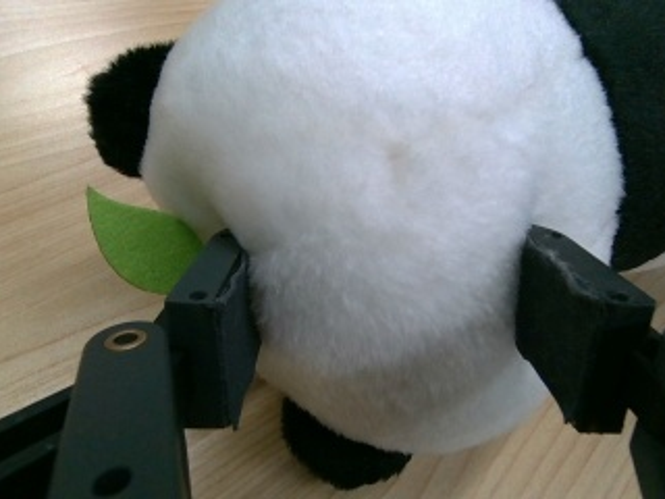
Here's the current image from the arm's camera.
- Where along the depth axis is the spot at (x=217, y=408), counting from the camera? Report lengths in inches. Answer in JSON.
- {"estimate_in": 3.0}
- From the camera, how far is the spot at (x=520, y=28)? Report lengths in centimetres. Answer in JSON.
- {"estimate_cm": 10.2}
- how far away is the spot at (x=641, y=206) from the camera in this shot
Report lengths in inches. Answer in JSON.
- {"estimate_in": 4.8}
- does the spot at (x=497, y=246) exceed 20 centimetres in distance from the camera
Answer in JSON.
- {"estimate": false}
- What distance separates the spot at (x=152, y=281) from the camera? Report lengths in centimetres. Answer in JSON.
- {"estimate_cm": 12.2}
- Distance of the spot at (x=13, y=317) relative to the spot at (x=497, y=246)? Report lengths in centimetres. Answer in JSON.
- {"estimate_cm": 14.4}
